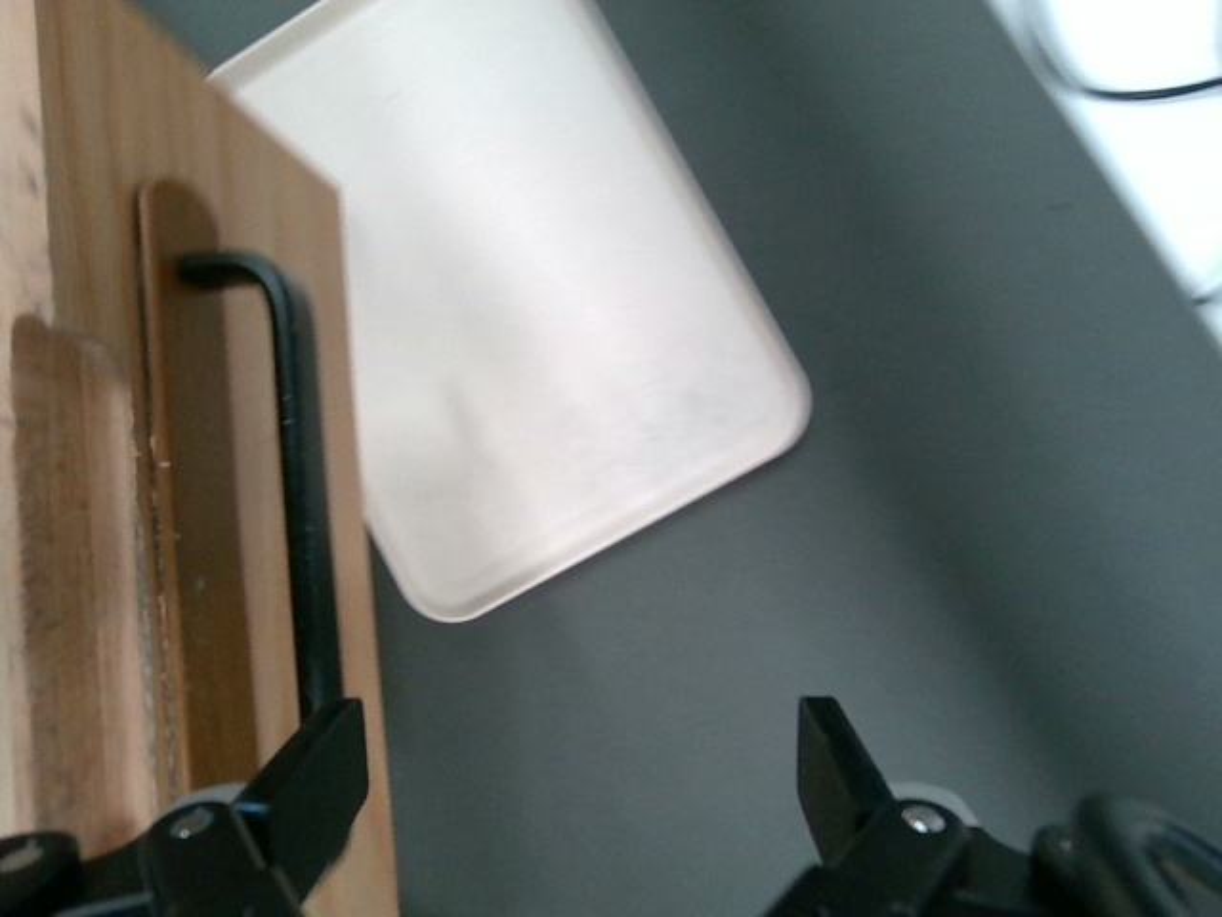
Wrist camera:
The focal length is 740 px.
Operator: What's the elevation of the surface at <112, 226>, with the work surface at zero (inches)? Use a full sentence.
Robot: Relative to the work surface, the height of the surface at <112, 226> is 10.8 inches.
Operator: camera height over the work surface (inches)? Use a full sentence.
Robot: The lens's height over the work surface is 17.6 inches.
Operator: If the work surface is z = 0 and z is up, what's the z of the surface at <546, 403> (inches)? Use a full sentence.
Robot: Relative to the work surface, the height of the surface at <546, 403> is 0.0 inches.
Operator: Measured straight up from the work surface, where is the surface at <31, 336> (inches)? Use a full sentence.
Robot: Relative to the work surface, the height of the surface at <31, 336> is 11.8 inches.
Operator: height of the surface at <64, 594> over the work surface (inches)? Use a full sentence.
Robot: The surface at <64, 594> is 11.8 inches above the work surface.
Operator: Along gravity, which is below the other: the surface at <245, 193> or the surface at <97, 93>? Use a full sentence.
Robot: The one that's lower is the surface at <245, 193>.
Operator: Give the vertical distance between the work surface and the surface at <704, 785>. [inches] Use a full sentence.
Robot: The surface at <704, 785> is 0.0 inches above the work surface.
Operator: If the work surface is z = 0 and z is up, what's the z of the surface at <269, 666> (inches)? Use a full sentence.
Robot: The surface at <269, 666> is 9.4 inches above the work surface.
